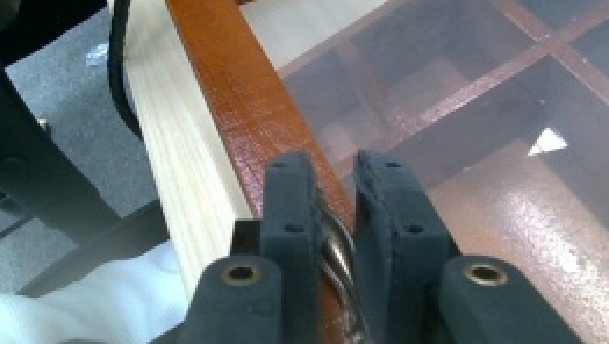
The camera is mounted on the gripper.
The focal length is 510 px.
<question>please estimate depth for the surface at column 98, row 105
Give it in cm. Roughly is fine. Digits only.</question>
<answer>154</answer>
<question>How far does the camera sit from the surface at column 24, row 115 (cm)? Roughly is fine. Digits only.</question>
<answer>42</answer>
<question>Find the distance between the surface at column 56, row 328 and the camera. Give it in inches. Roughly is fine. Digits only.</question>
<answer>14</answer>
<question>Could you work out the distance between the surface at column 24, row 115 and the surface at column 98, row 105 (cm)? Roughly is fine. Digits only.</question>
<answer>120</answer>
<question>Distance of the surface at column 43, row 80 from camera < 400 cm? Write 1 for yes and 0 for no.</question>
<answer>1</answer>
